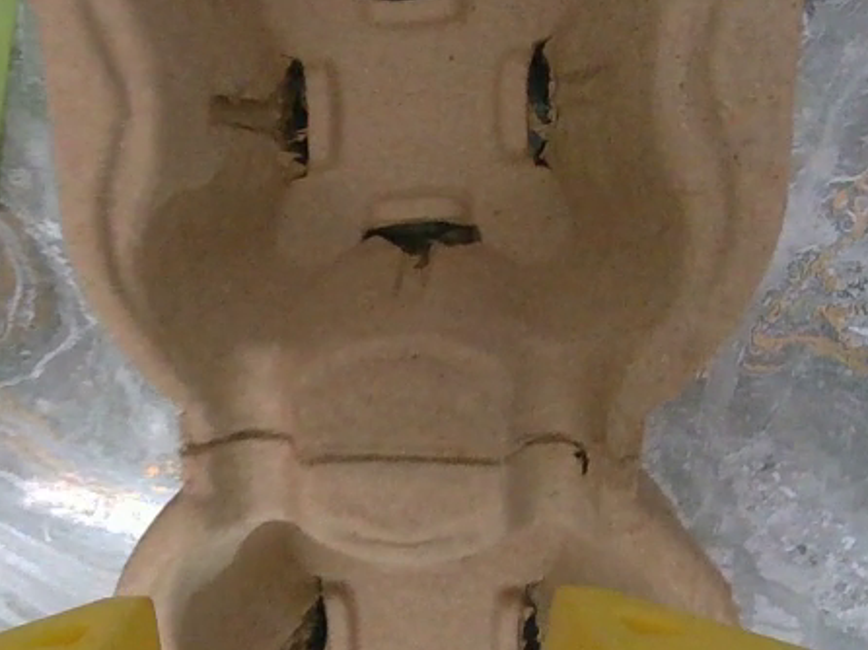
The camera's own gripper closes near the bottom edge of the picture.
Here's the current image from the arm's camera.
Query: From the tips of the fingers, how far is it to the brown pulp cup carrier, in inches?
Result: 3.5
